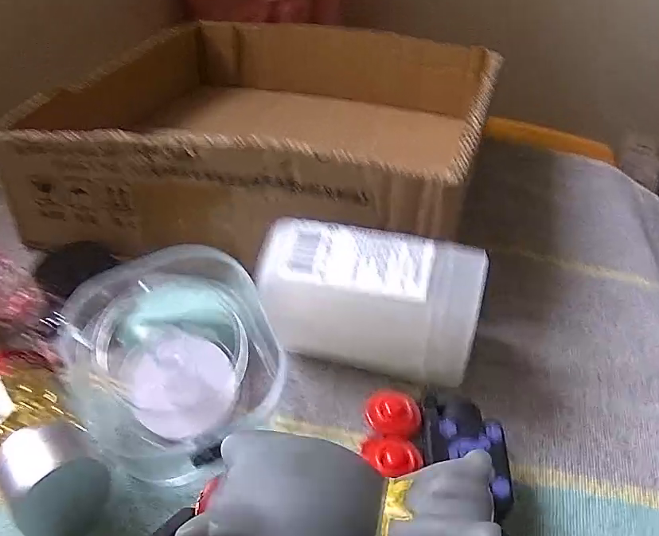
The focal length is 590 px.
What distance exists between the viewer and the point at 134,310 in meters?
0.203

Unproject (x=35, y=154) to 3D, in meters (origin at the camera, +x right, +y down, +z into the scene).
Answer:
(-0.153, -0.066, 0.283)

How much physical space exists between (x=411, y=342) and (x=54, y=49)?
647 millimetres

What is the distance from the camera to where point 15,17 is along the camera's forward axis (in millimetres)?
564

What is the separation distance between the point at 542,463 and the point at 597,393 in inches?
2.07

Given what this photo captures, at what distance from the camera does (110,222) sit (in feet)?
0.974

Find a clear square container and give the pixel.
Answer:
(173,358)

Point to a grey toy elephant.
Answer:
[348,524]

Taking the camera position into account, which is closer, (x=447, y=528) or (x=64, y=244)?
(x=447, y=528)

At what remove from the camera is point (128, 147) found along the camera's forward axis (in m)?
0.267

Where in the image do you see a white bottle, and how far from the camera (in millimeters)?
[380,294], 211 millimeters

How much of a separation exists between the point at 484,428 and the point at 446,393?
0.150ft

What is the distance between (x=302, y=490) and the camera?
114 millimetres

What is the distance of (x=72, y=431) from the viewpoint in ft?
0.599

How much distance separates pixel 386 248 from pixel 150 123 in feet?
0.928

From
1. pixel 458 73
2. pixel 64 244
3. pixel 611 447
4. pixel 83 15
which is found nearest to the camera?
pixel 611 447

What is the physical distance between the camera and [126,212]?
290mm

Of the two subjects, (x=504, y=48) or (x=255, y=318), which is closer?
(x=255, y=318)

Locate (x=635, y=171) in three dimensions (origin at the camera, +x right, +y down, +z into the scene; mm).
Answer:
(624, -224, 1105)

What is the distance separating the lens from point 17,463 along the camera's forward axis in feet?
0.544
